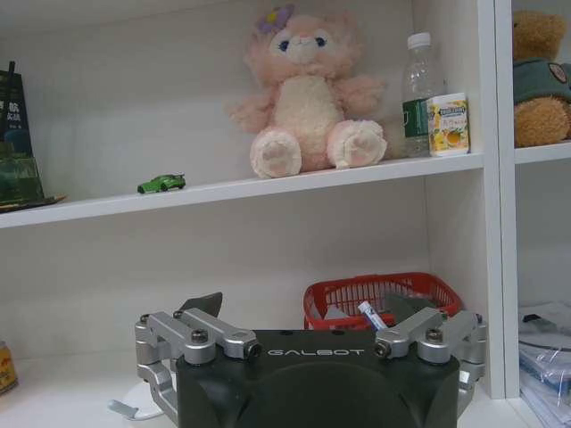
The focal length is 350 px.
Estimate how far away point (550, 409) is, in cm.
44.7
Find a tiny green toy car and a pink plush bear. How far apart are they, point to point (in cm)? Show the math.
Tiny green toy car: pixel (161, 184), depth ≈ 52.8 cm
Pink plush bear: pixel (309, 89), depth ≈ 53.7 cm
Offset across the image ≈ 26.6 cm
Depth offset = 53.7 − 52.8 = 0.9 cm
Straight-line distance = √(offset across the image² + depth offset²) = √(26.6² + 0.9²) = 26.6 cm
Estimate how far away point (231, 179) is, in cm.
69.8
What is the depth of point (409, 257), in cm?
70.3
